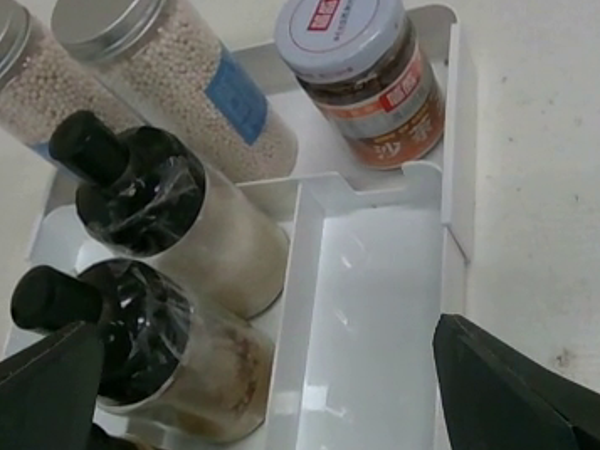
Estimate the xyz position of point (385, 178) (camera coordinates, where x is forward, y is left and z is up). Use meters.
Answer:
(0.363, -0.046, 0.025)

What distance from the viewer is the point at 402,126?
1.097 ft

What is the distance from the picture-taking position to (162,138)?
288mm

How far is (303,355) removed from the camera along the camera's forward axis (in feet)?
1.09

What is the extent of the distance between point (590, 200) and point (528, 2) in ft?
0.45

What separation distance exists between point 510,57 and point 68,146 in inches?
9.65

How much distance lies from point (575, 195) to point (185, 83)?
0.20 meters

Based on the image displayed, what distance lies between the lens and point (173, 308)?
26.4 centimetres

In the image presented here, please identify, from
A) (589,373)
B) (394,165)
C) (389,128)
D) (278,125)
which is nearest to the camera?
(589,373)

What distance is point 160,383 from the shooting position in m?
0.26

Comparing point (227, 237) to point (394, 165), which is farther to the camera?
point (394, 165)

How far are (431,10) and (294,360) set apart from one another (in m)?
0.20

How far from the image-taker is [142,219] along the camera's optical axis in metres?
0.28

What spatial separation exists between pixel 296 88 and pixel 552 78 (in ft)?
0.51

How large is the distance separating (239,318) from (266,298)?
1.8cm

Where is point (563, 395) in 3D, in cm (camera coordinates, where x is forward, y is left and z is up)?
(9.4, -3.8, -2.4)

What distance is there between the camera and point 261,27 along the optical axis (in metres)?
0.48

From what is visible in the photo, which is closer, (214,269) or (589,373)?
(589,373)

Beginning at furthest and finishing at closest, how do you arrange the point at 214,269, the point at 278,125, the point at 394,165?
the point at 278,125
the point at 394,165
the point at 214,269

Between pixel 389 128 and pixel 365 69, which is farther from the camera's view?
pixel 389 128

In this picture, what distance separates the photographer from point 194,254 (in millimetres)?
297

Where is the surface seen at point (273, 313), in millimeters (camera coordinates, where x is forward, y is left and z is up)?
(356, 15, -48)

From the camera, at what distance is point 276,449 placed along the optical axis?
0.31 meters
